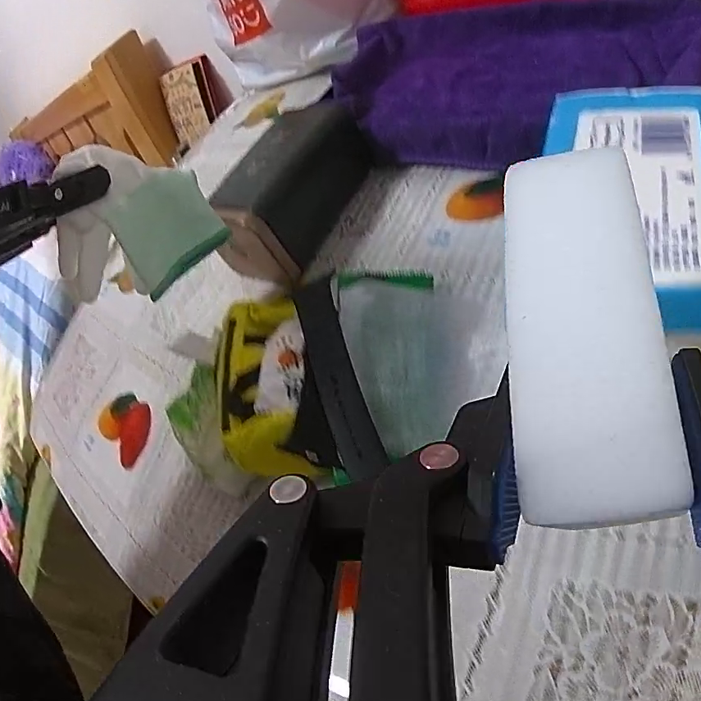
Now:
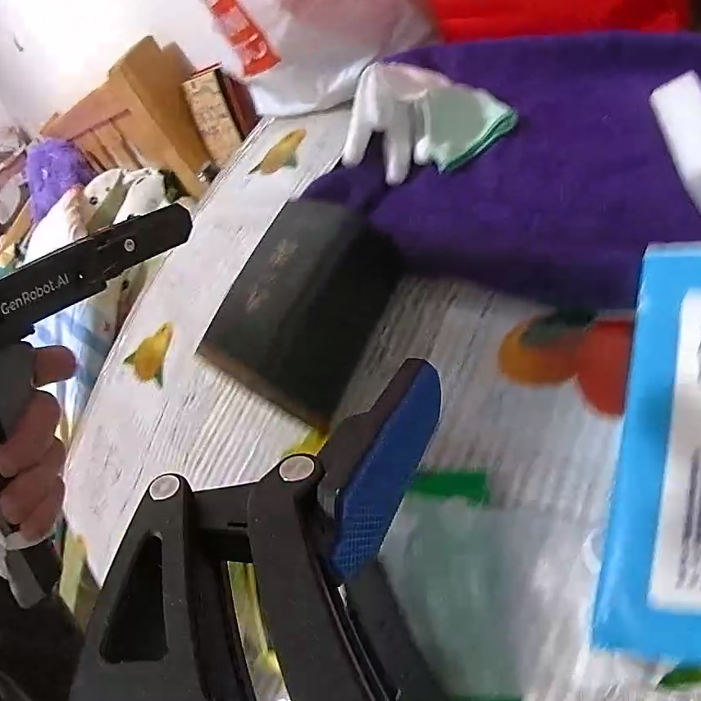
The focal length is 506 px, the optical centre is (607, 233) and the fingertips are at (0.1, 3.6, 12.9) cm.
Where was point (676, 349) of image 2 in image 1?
[573, 142]
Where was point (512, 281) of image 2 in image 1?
[459, 152]
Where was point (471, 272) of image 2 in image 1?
[427, 152]
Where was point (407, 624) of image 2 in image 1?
[357, 379]
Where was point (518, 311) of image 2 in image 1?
[464, 178]
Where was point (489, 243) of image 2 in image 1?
[443, 120]
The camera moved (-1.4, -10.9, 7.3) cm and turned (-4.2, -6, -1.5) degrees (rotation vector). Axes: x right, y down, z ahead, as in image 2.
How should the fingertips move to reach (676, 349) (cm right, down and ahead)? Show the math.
Match in image 1: (573, 142)
Lens distortion: small
Corrected for the turn = (573, 142) rotated by (4.2, 6, 1.5) degrees = (629, 103)
Disparity in y = 103 − 349 = -246 px
Pixels from centre = 103 − 233 = -130 px
Depth = (focal length × move down − pixels from centre × move ahead) ÷ disparity = (506 × (-10.9) − (-130) × 7.3) ÷ (-246) = (-5515.4 − (-949)) ÷ (-246) = -4566.4 ÷ (-246) = 18.6 cm
Right of the camera ≈ 2.6 cm
Down from the camera ≈ 4.4 cm
Offset = (right, down, depth) − fingertips = (2.6, 4.4, 18.6) − (0.1, 3.6, 12.9) = (2.5, 0.8, 5.7) cm
Would closing now pinch that exact spot? no
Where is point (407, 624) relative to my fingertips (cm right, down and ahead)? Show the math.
Match in image 1: (357, 379)
Lens distortion: too large to triangulate
Depth by eye ≈ 16.7 cm
Right of the camera ≈ -9.2 cm
Down from the camera ≈ 18.1 cm
Offset = (right, down, depth) − fingertips = (-9.2, 18.1, 16.7) − (0.1, 3.6, 12.9) = (-9.3, 14.5, 3.8) cm
Would closing now pinch that exact spot? no
